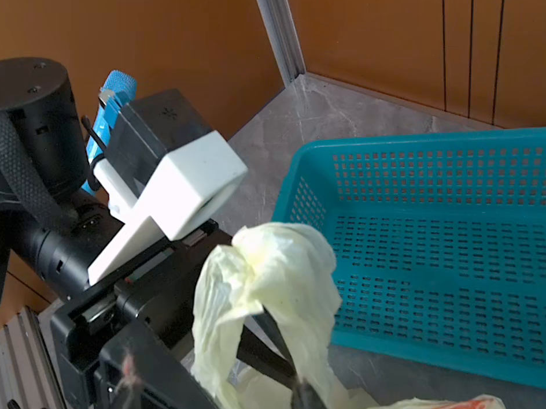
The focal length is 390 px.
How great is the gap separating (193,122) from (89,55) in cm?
55.3

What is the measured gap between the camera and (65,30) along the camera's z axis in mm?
551

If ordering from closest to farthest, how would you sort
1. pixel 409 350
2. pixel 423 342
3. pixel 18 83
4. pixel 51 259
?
pixel 18 83 < pixel 51 259 < pixel 409 350 < pixel 423 342

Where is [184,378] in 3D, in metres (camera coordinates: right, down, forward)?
(-0.038, 0.067, 0.161)

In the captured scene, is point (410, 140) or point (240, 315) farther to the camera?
point (410, 140)

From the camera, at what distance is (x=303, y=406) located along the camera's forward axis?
0.291 ft

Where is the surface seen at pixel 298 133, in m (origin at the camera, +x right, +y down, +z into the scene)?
(0.043, -0.129, 0.756)

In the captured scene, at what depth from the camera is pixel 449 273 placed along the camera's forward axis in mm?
517

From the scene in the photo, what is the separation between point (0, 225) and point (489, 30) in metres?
0.603

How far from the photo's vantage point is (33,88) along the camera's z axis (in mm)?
178

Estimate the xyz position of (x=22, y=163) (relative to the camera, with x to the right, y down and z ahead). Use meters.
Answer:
(-0.124, -0.019, 0.175)

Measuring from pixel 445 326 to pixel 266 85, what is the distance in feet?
1.900

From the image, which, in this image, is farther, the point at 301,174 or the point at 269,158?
the point at 269,158

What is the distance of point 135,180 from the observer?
15.1cm

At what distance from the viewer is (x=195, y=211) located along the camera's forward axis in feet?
0.472

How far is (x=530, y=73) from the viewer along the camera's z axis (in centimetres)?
56.0

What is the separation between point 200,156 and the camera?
0.474 feet

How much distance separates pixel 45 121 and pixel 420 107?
2.116 ft

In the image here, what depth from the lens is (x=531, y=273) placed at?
49.2 cm

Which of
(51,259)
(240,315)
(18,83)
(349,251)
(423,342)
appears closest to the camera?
(240,315)

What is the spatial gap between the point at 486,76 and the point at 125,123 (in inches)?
23.66

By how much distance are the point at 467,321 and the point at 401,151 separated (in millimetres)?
200

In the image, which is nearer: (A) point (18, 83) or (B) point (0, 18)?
(A) point (18, 83)
